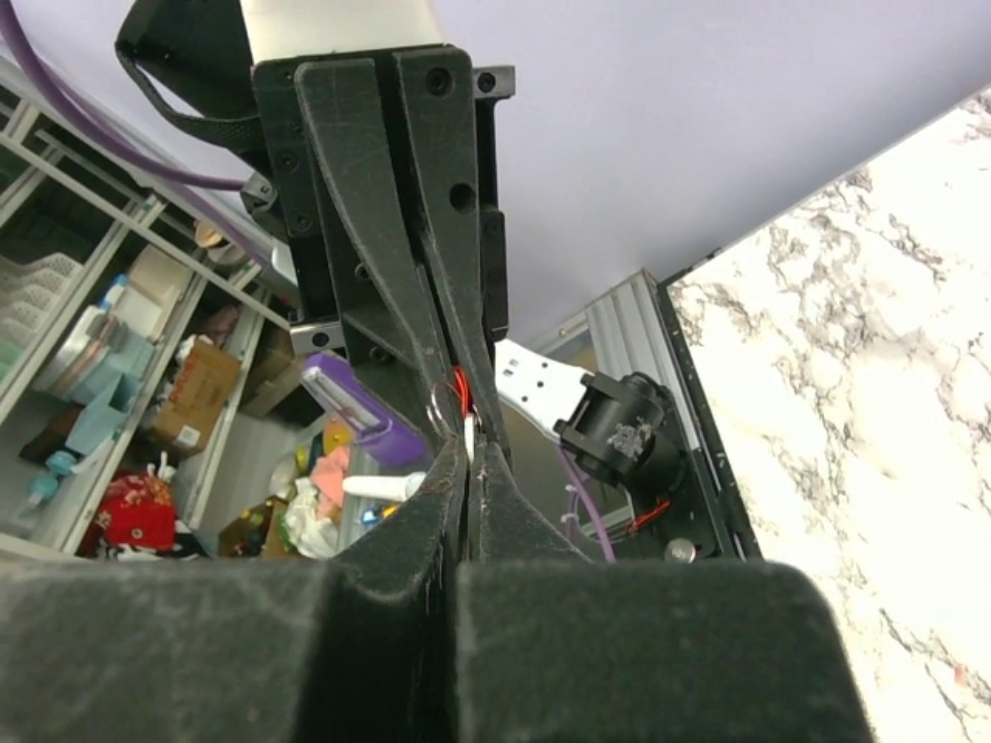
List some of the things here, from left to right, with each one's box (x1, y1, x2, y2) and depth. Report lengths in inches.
white plastic basket: [0, 285, 57, 313]; 81.7 in
white plastic basket: [0, 302, 46, 333]; 79.0 in
white plastic basket: [0, 254, 82, 294]; 85.1 in
white plastic basket: [0, 317, 36, 350]; 76.4 in
metal shelf rack: [0, 90, 286, 560]; 89.1 in
light blue container: [67, 373, 138, 457]; 77.0 in
cardboard box: [149, 341, 240, 455]; 84.1 in
cardboard box: [218, 502, 273, 557]; 86.1 in
white plastic bag: [283, 480, 339, 560]; 77.2 in
pink cloth: [310, 446, 350, 517]; 81.3 in
white bottle: [342, 472, 426, 503]; 32.8 in

